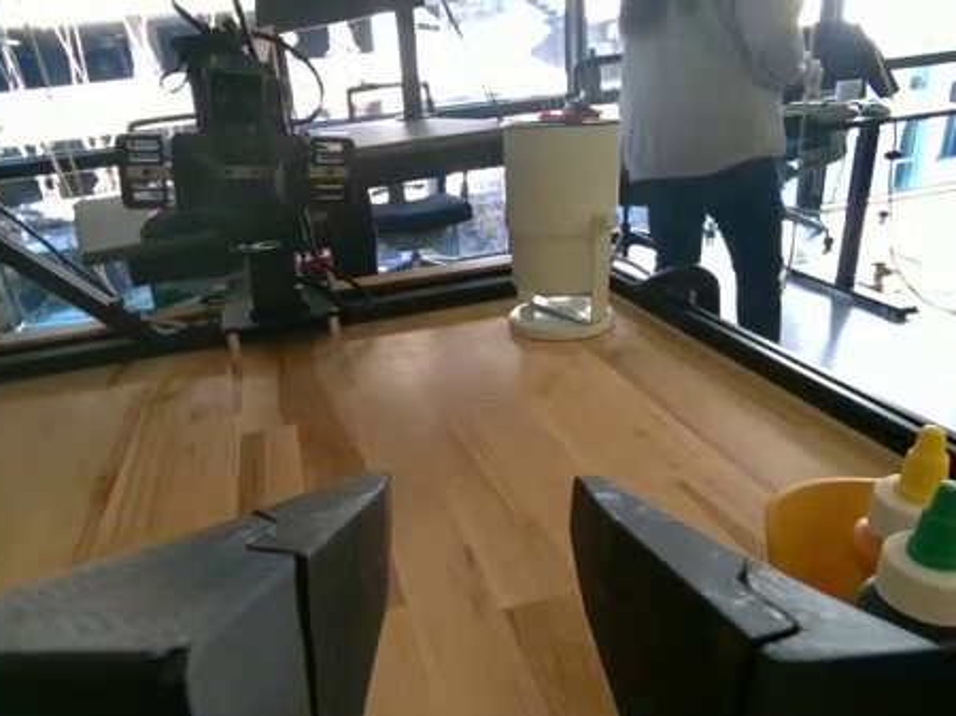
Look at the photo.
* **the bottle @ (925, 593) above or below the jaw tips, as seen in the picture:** below
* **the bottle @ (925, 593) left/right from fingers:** right by 0.127 m
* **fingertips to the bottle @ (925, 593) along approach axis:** 0.061 m
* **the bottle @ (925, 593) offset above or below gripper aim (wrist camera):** down by 0.065 m
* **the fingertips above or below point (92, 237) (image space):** below
